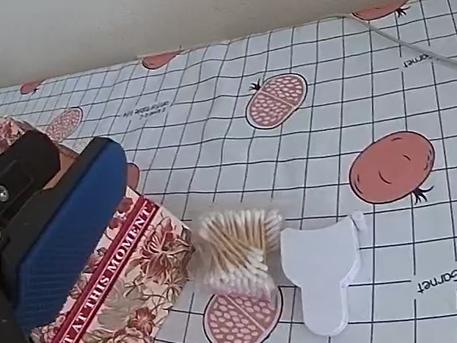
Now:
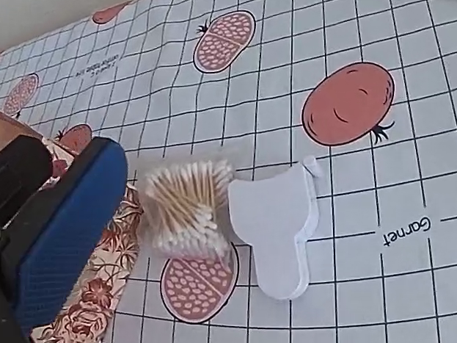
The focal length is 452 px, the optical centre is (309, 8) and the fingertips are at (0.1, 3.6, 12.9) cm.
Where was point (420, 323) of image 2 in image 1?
out of view
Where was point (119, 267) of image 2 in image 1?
[165, 299]
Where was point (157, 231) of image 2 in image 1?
[209, 269]
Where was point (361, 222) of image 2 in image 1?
[398, 271]
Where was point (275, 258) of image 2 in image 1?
[323, 299]
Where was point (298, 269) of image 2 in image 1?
[341, 310]
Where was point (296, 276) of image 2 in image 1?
[339, 316]
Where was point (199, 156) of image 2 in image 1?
[250, 204]
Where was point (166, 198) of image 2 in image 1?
[219, 240]
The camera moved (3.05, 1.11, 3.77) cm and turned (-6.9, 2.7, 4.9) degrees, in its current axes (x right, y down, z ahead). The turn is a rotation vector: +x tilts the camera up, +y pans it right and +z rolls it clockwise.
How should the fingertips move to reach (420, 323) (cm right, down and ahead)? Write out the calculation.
Same point in image 1: out of view, so can't triangulate
Depth ≈ 19.8 cm
Right of the camera ≈ 6.1 cm
Down from the camera ≈ 17.3 cm
From the fingertips = (right, down, depth) − fingertips = (6.1, 17.3, 19.8) − (0.1, 3.6, 12.9) = (6.0, 13.7, 6.9) cm
Would the fingertips close on that exact spot? no
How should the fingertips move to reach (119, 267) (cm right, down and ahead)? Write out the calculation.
Same point in image 1: (165, 299)
Lens distortion: too large to triangulate
Depth ≈ 27.1 cm
Right of the camera ≈ -14.0 cm
Down from the camera ≈ 19.1 cm
From the fingertips = (right, down, depth) − fingertips = (-14.0, 19.1, 27.1) − (0.1, 3.6, 12.9) = (-14.1, 15.5, 14.2) cm
Would the fingertips close on that exact spot? no
